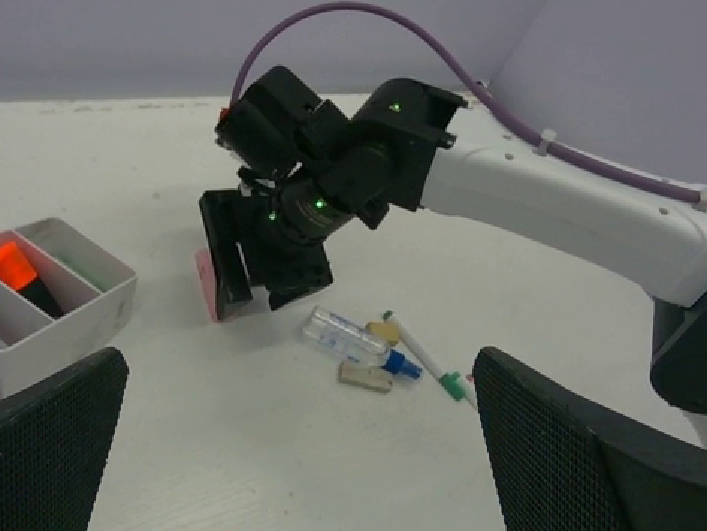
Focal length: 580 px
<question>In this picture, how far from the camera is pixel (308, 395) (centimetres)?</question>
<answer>It's about 55.8 cm away.</answer>
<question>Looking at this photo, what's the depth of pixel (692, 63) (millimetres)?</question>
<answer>About 807 mm from the camera.</answer>
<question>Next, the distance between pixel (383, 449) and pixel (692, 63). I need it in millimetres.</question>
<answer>approx 668 mm</answer>
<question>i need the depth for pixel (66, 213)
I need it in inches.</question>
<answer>Roughly 22.9 in.</answer>
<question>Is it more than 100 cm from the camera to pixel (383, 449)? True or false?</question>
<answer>False.</answer>
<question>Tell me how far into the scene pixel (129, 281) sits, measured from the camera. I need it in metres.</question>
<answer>0.472 m or so.</answer>
